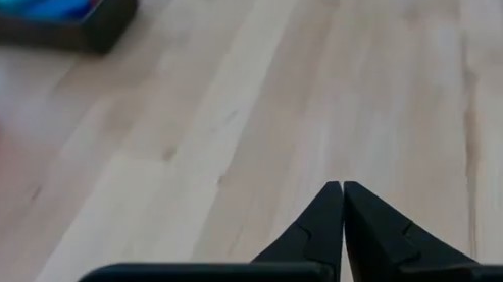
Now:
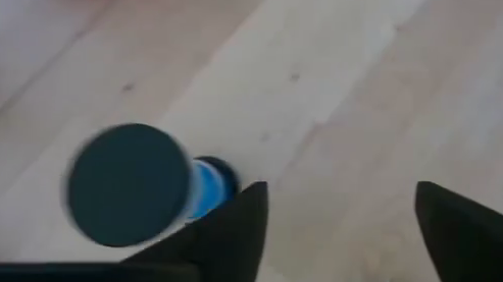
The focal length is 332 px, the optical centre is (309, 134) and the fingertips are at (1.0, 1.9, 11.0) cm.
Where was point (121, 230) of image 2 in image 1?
out of view
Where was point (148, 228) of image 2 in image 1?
out of view
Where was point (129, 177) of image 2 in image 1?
out of view
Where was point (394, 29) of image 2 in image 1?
[217, 181]
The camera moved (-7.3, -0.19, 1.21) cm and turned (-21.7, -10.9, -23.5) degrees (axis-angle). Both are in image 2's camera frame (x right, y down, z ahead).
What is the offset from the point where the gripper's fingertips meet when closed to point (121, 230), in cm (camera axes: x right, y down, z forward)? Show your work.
In image 1: out of view, so can't triangulate
Estimated depth ≈ 11.4 cm
Right of the camera = (x - centre x) · depth / focal length = (121 - 309) · 11.4 / 332 = -6.5 cm
Down from the camera = (y - centre y) · depth / focal length = (230 - 134) · 11.4 / 332 = 3.3 cm
From the fingertips = (right, down, depth) - fingertips = (-6.5, 3.3, 11.4) - (1.0, 1.9, 11.0) = (-7.5, 1.4, 0.4) cm
Is that point where the fingertips would close? no
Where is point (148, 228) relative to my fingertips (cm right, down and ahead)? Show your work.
In image 1: out of view, so can't triangulate
Estimated depth ≈ 11.5 cm
Right of the camera = (x - centre x) · depth / focal length = (148 - 309) · 11.5 / 332 = -5.6 cm
Down from the camera = (y - centre y) · depth / focal length = (228 - 134) · 11.5 / 332 = 3.3 cm
From the fingertips = (right, down, depth) - fingertips = (-5.6, 3.3, 11.5) - (1.0, 1.9, 11.0) = (-6.6, 1.4, 0.5) cm
Is that point where the fingertips would close? no
